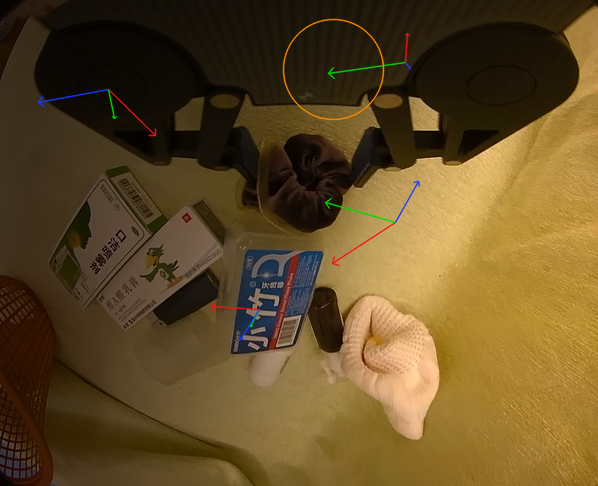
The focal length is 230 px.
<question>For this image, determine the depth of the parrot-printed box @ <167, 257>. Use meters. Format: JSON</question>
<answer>{"value_m": 0.139}</answer>
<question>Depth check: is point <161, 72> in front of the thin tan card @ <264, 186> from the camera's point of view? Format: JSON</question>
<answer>{"value": true}</answer>
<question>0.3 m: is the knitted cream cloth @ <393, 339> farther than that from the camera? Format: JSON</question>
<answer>{"value": false}</answer>
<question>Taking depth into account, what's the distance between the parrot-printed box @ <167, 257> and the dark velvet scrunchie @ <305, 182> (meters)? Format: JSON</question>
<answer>{"value_m": 0.099}</answer>
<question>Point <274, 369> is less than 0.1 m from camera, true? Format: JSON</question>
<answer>{"value": false}</answer>
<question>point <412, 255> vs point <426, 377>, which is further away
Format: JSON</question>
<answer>{"value": "point <412, 255>"}</answer>
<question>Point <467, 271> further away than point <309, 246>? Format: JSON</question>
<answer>{"value": true}</answer>
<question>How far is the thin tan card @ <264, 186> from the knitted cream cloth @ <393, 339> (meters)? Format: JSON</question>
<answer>{"value_m": 0.117}</answer>
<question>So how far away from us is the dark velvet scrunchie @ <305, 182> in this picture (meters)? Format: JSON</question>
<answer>{"value_m": 0.124}</answer>
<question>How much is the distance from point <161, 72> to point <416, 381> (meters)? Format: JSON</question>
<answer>{"value_m": 0.185}</answer>
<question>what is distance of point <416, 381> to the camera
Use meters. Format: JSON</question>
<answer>{"value_m": 0.122}</answer>
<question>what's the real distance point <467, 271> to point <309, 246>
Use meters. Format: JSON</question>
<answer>{"value_m": 0.129}</answer>
